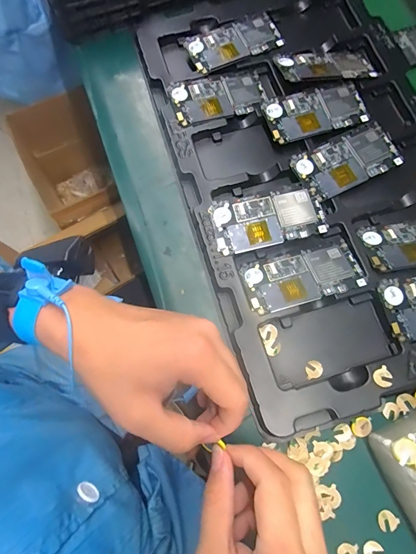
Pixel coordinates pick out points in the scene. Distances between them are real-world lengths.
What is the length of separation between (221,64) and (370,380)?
42.8cm

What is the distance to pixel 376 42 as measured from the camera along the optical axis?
0.46 meters

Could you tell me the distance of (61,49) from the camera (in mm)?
960

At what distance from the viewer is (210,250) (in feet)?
1.23

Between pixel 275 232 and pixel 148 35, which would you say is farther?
pixel 148 35

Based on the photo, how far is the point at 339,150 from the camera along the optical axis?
1.335 feet

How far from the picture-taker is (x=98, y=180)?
120.6 centimetres

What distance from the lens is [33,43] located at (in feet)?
3.03

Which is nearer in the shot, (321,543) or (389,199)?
(321,543)

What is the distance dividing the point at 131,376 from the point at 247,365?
15.3cm

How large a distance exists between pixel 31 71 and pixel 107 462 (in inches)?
44.30

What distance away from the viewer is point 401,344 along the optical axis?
33.9cm

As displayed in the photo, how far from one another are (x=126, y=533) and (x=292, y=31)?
2.018 ft

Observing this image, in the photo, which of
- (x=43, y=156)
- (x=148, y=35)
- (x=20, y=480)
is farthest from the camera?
(x=43, y=156)

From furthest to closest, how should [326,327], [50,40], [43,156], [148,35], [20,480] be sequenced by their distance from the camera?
[43,156], [50,40], [148,35], [326,327], [20,480]

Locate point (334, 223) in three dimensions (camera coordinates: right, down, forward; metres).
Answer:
(0.144, -0.061, 0.388)

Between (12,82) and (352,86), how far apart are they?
1.06 metres

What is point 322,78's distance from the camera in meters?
0.44

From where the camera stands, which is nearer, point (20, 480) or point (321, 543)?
point (321, 543)

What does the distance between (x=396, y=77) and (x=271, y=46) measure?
166 millimetres

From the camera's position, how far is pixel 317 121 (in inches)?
16.63

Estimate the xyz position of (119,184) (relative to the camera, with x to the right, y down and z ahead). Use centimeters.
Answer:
(-11.0, -11.4, 41.9)

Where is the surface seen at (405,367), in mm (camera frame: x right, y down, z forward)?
(194, 90, 331)
